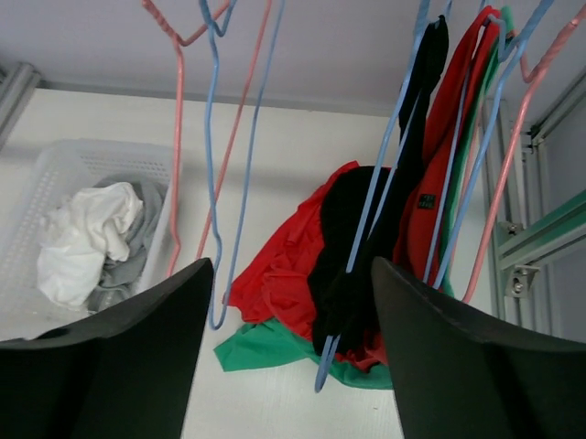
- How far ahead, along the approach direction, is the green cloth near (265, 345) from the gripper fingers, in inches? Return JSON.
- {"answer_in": 4.7}
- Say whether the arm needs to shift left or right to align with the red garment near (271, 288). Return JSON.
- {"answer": "left"}
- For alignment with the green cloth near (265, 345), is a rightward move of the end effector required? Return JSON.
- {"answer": false}
